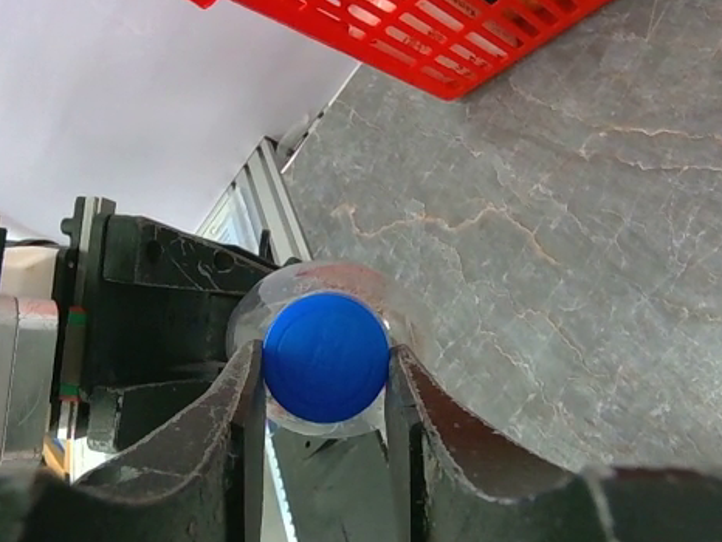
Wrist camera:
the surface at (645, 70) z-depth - 0.391m
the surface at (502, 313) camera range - 0.414m
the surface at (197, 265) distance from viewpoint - 0.213m
